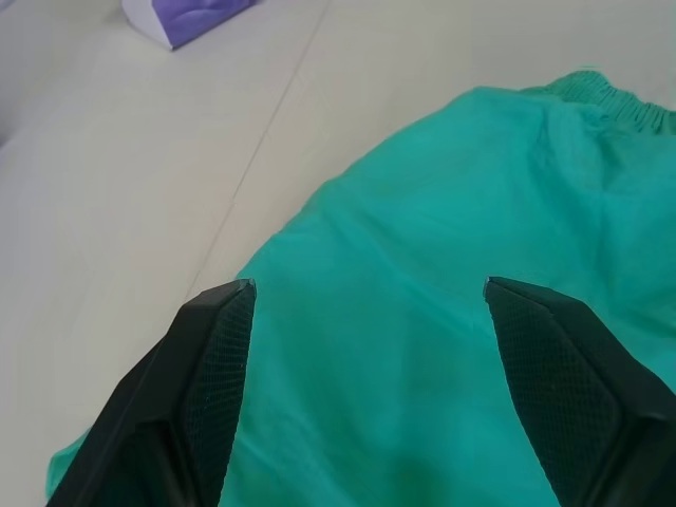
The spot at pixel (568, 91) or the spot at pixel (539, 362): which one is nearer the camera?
the spot at pixel (539, 362)

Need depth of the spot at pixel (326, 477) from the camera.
13.8 cm

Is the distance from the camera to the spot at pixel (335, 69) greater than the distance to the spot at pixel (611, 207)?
yes

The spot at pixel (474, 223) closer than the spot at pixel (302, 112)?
yes

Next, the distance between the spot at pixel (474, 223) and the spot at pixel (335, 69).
18.6 cm

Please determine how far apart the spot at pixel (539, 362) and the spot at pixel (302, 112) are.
25.2 cm

